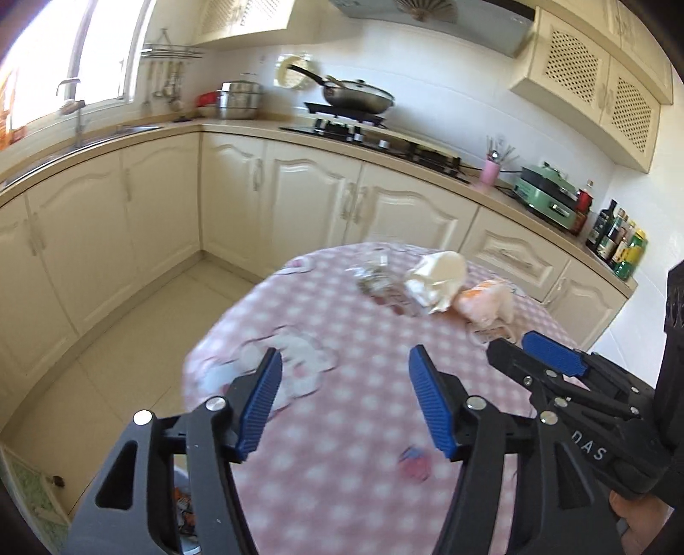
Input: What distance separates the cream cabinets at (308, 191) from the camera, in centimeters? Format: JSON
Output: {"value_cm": 94.9}
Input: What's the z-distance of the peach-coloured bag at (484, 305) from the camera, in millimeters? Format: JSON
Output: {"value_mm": 289}
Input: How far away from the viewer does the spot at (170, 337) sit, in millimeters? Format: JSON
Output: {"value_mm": 954}
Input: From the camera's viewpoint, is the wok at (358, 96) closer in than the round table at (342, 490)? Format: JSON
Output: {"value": false}
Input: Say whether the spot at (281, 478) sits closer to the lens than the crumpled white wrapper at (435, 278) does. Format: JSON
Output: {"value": true}
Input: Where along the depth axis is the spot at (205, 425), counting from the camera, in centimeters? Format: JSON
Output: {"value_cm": 6.3}
